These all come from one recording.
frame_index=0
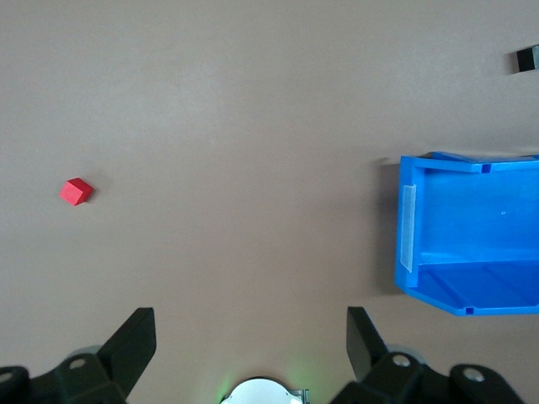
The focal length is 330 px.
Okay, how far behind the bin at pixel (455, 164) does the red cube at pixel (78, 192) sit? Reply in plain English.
The distance from the camera to the red cube at pixel (78, 192) exceeds that to the bin at pixel (455, 164) by 12.4 centimetres.
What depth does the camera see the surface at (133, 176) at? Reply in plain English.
Looking through the camera, the surface at (133, 176) is about 60.0 centimetres away.
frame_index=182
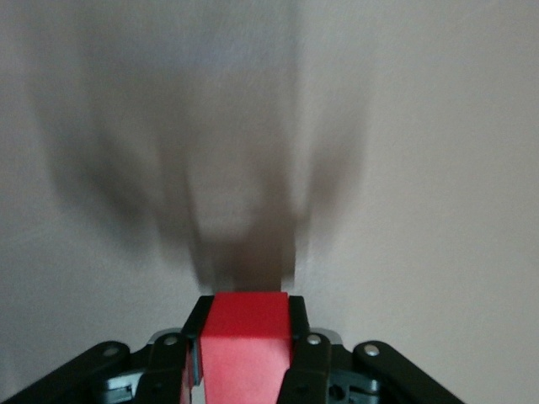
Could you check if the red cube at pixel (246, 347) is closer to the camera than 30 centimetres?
Yes.
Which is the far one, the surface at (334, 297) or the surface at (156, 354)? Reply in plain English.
Looking at the surface at (334, 297) and the surface at (156, 354), the one further back is the surface at (334, 297).
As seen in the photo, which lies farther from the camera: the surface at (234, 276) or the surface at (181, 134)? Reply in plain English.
In terms of distance to the camera, between the surface at (234, 276) and the surface at (181, 134) the larger belongs to the surface at (234, 276).
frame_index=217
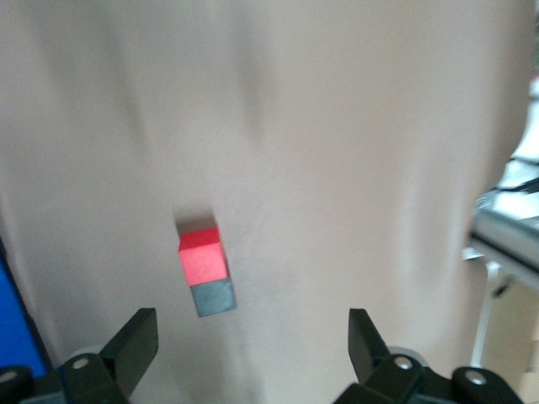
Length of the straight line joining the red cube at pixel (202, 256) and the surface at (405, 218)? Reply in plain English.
In the real scene, the red cube at pixel (202, 256) and the surface at (405, 218) are separated by 21.1 centimetres, point to point.
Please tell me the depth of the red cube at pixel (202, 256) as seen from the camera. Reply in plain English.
The distance between the lens and the red cube at pixel (202, 256) is 25.5 centimetres.
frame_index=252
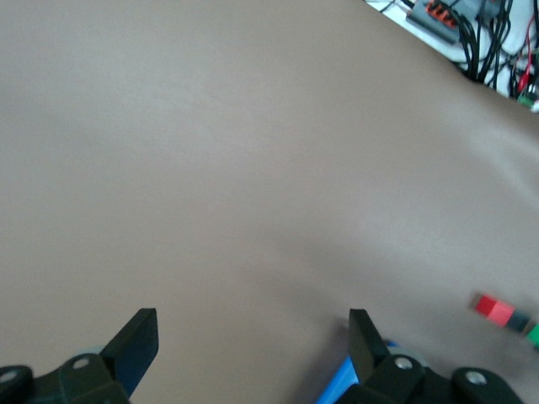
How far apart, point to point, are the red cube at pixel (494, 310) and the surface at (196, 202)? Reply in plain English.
The direct distance between the red cube at pixel (494, 310) and the surface at (196, 202) works out to 56.2 centimetres.
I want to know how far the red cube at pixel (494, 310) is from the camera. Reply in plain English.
In this image, the depth of the red cube at pixel (494, 310) is roughly 58.6 centimetres.
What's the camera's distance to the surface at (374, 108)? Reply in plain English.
In this image, the depth of the surface at (374, 108) is roughly 55.2 centimetres.
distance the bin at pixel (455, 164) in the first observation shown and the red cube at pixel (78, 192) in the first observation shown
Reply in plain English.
Going straight from the bin at pixel (455, 164) in the first observation shown to the red cube at pixel (78, 192) in the first observation shown covers 62.7 centimetres.
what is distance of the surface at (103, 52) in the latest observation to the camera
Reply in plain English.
From the lens, the surface at (103, 52) in the latest observation is about 49.8 centimetres away.
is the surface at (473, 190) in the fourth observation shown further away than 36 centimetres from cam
Yes.
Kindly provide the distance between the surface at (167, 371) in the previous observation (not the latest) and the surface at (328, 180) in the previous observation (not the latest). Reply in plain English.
distance from the surface at (167, 371) in the previous observation (not the latest) to the surface at (328, 180) in the previous observation (not the latest) is roughly 25.6 centimetres
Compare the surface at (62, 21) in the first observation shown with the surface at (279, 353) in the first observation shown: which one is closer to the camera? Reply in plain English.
Out of the surface at (62, 21) in the first observation shown and the surface at (279, 353) in the first observation shown, closest to the camera is the surface at (62, 21) in the first observation shown.
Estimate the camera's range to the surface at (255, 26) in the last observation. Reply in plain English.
The scene depth at the surface at (255, 26) in the last observation is 51.6 centimetres.
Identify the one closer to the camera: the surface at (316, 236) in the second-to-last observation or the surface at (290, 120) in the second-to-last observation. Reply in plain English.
From the camera's viewpoint, the closer of the surface at (316, 236) in the second-to-last observation and the surface at (290, 120) in the second-to-last observation is the surface at (290, 120) in the second-to-last observation.
